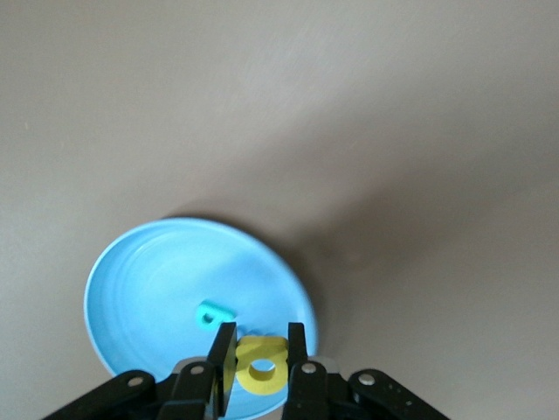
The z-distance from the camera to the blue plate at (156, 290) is 11.6 in.
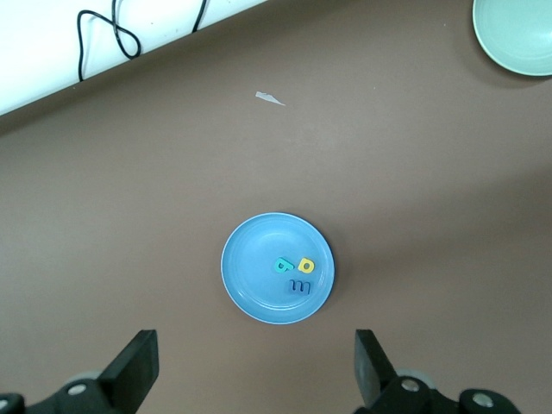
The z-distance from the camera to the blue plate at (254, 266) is 23.6 in.
